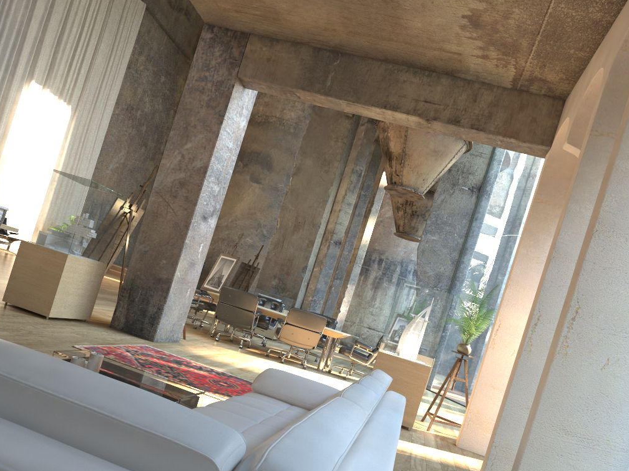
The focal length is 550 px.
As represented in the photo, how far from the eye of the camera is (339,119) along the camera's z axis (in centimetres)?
1392

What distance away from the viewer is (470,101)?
6.23m

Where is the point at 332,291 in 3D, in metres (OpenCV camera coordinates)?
(0.48, 1.46, 14.15)

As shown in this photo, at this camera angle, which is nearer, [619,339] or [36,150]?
[619,339]

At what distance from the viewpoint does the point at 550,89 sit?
5927 mm

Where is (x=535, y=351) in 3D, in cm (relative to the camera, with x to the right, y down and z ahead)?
(158, 83, 386)

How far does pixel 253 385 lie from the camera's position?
3199 mm

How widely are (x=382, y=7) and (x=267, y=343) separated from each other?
705 centimetres

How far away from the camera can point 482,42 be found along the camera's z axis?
5.51 metres

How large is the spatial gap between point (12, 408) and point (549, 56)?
558 cm

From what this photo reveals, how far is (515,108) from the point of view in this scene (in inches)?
241

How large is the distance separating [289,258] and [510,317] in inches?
322

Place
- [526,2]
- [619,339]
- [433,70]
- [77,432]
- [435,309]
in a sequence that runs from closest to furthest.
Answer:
[77,432], [619,339], [526,2], [433,70], [435,309]

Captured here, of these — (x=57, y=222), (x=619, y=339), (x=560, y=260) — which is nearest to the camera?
(x=619, y=339)

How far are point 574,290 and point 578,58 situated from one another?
10.2ft

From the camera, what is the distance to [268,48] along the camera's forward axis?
6800 millimetres

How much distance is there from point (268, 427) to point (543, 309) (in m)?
2.41

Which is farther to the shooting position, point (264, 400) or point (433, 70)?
point (433, 70)

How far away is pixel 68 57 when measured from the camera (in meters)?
15.9

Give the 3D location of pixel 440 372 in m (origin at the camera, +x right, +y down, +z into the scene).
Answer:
(9.78, 10.54, 41.42)

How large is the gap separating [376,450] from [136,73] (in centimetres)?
1986

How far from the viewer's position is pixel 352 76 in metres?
6.54
